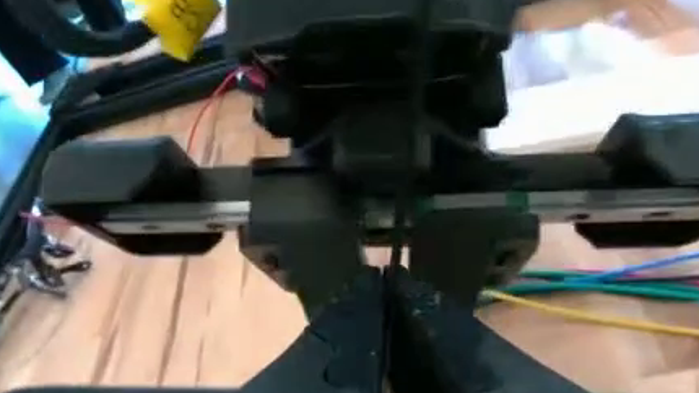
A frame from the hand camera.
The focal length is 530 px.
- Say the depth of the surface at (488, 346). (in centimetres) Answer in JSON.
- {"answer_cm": 7}
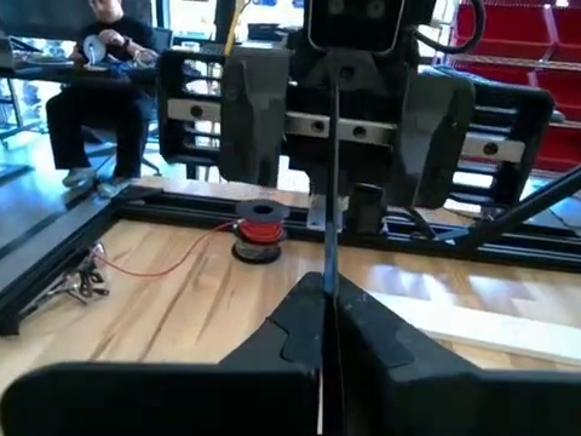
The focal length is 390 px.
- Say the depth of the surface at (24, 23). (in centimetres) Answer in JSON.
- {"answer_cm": 321}
